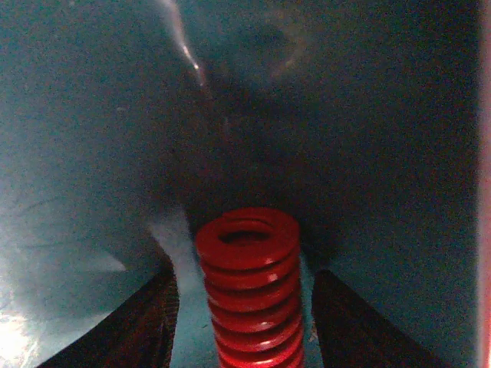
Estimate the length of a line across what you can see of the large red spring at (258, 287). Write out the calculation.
True size ≈ 2.6 cm
Edge pixels: (206, 290), (299, 286)
Size in the image = √((299 − 206)² + (290 − 286)²) = 93 px
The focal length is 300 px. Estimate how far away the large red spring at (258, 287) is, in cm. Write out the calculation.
Depth = focal length × true size / size in the image = 300 × 2.6 / 93 = 8.4 cm
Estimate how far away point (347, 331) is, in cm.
6.5
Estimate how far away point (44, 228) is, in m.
0.074
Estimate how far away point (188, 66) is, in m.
0.075
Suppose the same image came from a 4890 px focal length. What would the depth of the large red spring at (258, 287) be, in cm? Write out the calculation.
Depth = focal length × true size / size in the image = 4890 × 2.6 / 93 = 136.7 cm
